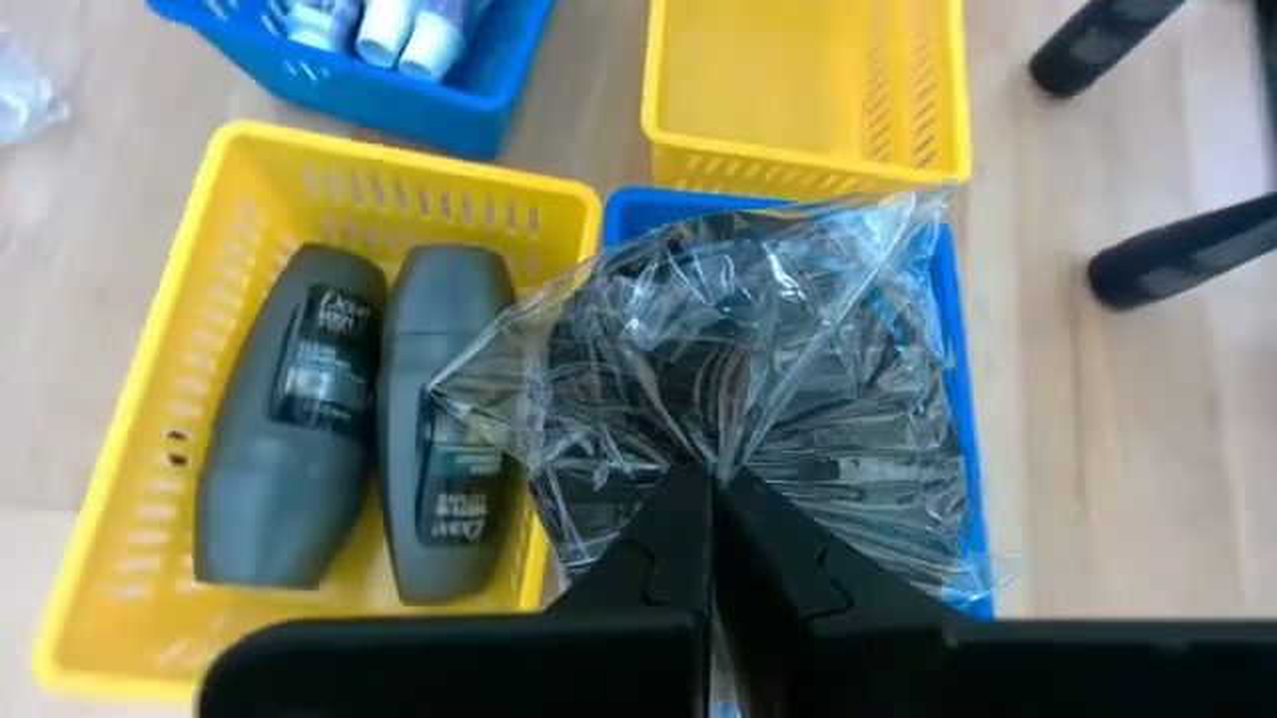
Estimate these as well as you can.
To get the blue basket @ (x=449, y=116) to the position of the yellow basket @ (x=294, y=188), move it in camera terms 2 inches left, 1 inch down and 0 inches back.
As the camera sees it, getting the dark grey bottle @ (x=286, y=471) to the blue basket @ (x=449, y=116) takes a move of 1 inch right, 4 inches up and 1 inch forward.
